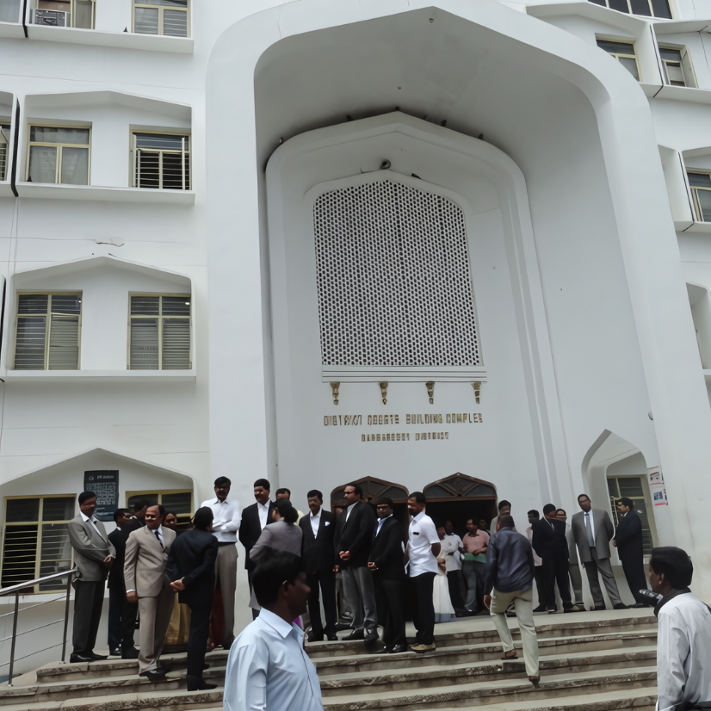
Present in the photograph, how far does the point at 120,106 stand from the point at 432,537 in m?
8.28

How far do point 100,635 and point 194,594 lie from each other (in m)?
4.17

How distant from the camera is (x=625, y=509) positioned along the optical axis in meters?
9.34

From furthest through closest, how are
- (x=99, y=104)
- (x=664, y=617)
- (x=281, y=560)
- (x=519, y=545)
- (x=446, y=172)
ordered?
(x=446, y=172), (x=99, y=104), (x=519, y=545), (x=664, y=617), (x=281, y=560)

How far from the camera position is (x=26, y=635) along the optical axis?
29.6 feet

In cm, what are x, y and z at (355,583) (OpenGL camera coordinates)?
(1, -208, -697)

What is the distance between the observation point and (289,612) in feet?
8.00

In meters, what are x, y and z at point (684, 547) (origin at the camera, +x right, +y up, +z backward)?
(4.00, -2.33, -9.19)

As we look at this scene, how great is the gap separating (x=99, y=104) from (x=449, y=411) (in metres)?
7.16

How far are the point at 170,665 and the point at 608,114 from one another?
31.0 ft

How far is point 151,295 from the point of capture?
10656mm

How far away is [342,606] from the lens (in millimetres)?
8018

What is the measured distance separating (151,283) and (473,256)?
5.72m

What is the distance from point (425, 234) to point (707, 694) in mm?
10834

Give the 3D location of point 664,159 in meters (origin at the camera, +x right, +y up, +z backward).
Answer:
(5.42, 3.43, -13.17)

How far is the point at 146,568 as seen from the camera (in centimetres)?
618

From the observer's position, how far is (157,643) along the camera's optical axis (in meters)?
6.07

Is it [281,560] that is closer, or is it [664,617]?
[281,560]

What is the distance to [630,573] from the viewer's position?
921cm

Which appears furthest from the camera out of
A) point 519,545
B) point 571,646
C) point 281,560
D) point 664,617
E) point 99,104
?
point 99,104

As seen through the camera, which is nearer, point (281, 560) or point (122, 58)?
point (281, 560)

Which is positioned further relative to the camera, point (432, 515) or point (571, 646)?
point (432, 515)

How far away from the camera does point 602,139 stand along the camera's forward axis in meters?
11.2
